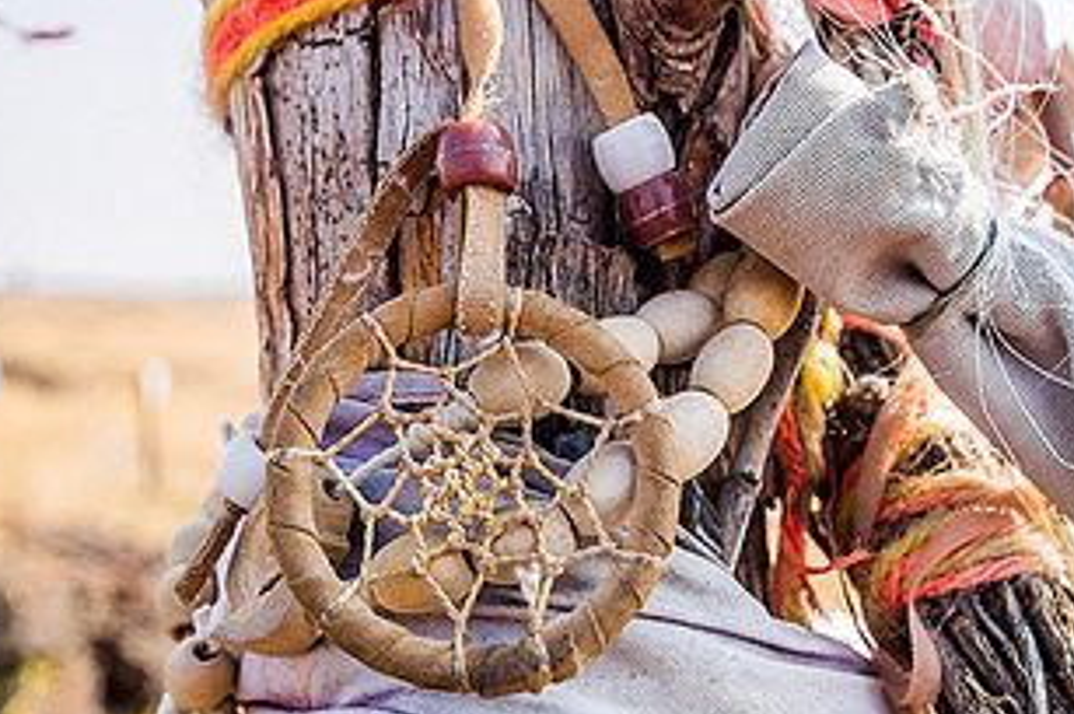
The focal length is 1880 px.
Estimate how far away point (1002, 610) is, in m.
0.264
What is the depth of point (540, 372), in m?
0.232
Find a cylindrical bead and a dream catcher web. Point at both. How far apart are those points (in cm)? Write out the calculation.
Cylindrical bead: pixel (414, 575), depth ≈ 23.1 cm
Dream catcher web: pixel (470, 498), depth ≈ 22.9 cm
Offset across the image ≈ 1.2 cm
Depth offset = 23.1 − 22.9 = 0.2 cm
Total distance = √(offset across the image² + depth offset²) = √(1.2² + 0.2²) = 1.2 cm
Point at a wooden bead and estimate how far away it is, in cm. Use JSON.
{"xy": [519, 379], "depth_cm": 23.1}
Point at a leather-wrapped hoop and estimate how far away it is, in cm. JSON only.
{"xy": [397, 638], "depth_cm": 22.5}
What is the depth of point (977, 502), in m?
0.269
